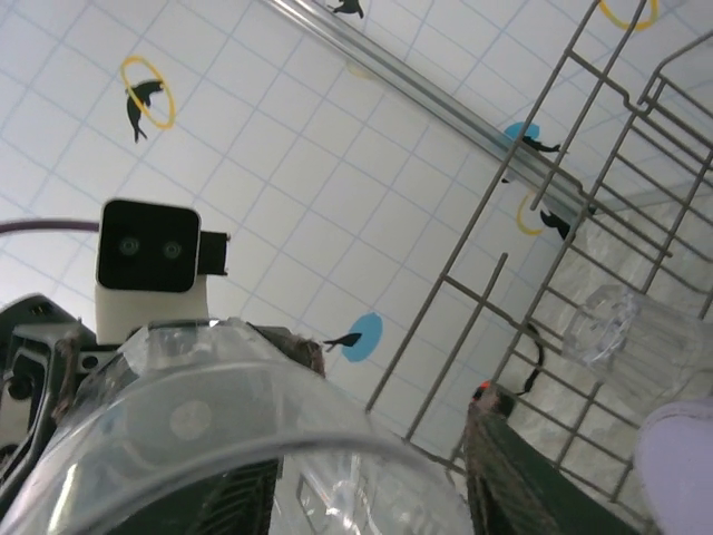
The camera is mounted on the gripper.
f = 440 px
Operator: Let me know the depth of the spot at 341,285. I need it in centimeters. Leave out the unit.
Robot: 68.6
Operator: Distance of the spot at 387,273 from the lens, in centimeters? Leave out the unit.
Robot: 69.5
Operator: Compute the depth of the spot at 618,512 in camera coordinates. I need it in centimeters. Leave out the unit.
Robot: 35.7
Operator: Please determine whether the spot at 459,40 is closer to the camera than the spot at 411,194.
Robot: Yes.
